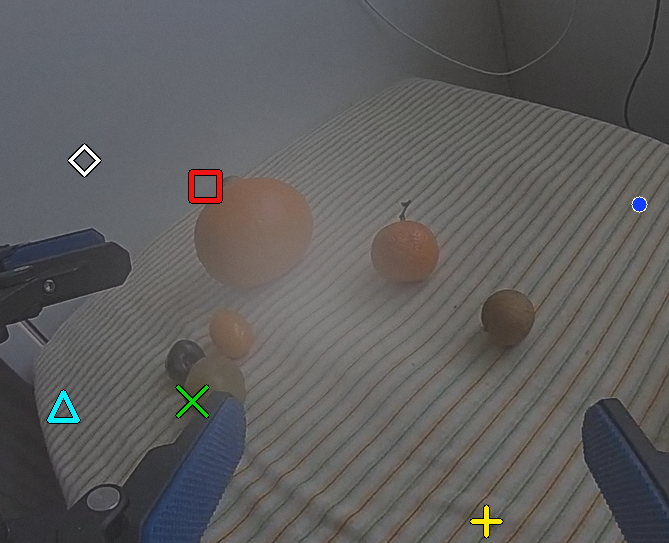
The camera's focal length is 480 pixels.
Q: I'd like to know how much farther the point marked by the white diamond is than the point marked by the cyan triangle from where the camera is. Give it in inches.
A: By about 2.2 inches.
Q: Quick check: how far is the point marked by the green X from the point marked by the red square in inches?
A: About 9.4 inches.
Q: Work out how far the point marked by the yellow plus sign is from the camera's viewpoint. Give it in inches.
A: Roughly 6.2 inches.
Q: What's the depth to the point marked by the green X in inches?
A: The depth is 8.9 inches.
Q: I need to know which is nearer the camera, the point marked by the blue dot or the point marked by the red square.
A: The nearer one is the point marked by the blue dot.
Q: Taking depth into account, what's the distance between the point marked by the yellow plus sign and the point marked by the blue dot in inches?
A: Close to 8.1 inches.
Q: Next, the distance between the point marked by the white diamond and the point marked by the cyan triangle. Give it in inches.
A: That's roughly 7.3 inches.
